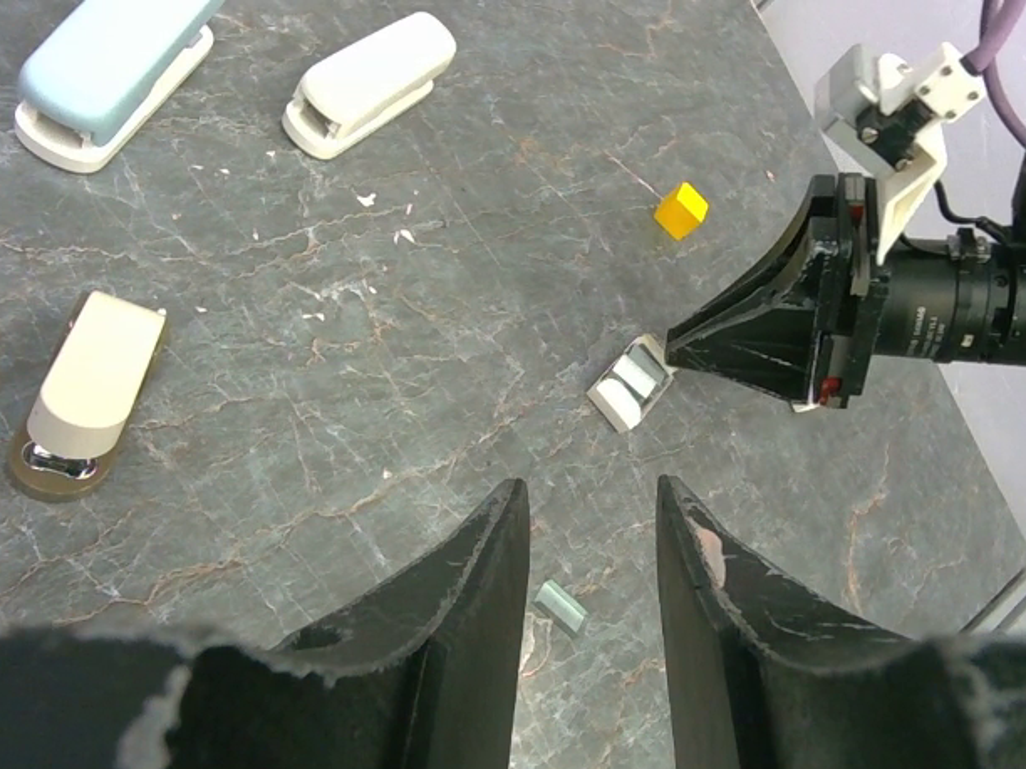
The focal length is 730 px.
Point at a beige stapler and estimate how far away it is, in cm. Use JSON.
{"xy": [67, 436], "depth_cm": 19.9}
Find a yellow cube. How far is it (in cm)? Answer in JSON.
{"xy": [679, 216], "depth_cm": 50.7}
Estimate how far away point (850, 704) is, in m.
0.044
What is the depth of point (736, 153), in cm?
64.8
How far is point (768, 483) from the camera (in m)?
0.473
